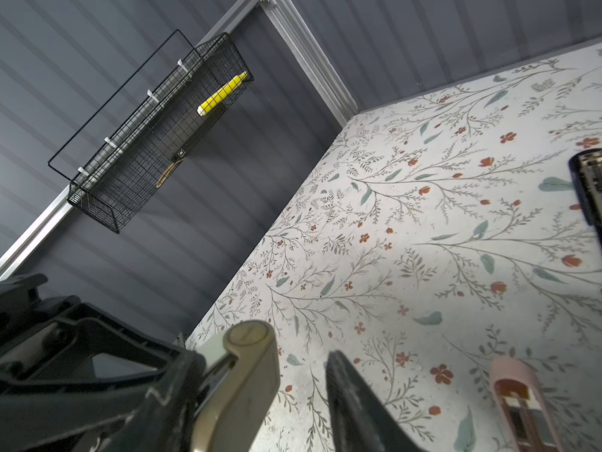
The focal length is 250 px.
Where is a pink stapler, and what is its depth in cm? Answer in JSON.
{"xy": [518, 394], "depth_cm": 15.2}
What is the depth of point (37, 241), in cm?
49.5
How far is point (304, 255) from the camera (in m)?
0.48
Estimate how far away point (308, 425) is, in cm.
28.6
